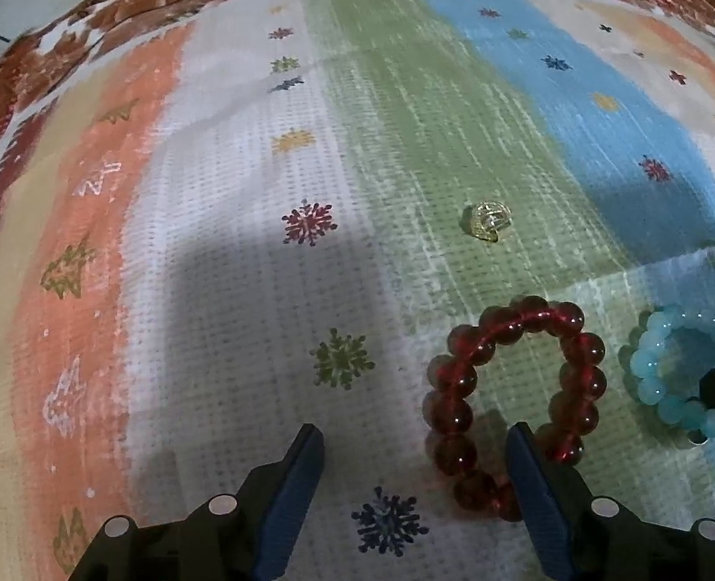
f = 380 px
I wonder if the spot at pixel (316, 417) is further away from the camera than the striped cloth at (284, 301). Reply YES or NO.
NO

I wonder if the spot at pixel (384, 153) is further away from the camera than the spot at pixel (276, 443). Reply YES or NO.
YES

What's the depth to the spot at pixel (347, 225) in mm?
156 millimetres

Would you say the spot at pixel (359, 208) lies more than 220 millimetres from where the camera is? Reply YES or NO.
NO

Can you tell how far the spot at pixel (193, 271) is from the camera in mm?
152 millimetres

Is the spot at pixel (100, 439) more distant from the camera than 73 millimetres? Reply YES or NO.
YES

